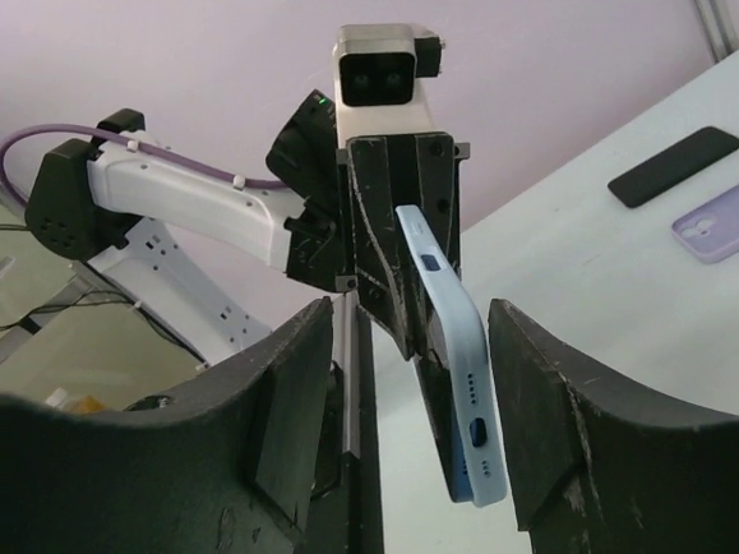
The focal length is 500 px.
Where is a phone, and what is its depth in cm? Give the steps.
Position in the image: (710, 144)
Edges: (618, 197), (727, 134)
Size in the image = sqrt((727 - 618)**2 + (197 - 134)**2) = 126 px
Real size ~ 14.4 cm
Depth = focal length * real size / size in the image = 500 * 14.4 / 126 = 57.1 cm
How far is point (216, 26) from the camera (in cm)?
68.9
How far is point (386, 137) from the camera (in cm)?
27.8
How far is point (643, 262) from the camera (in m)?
0.53
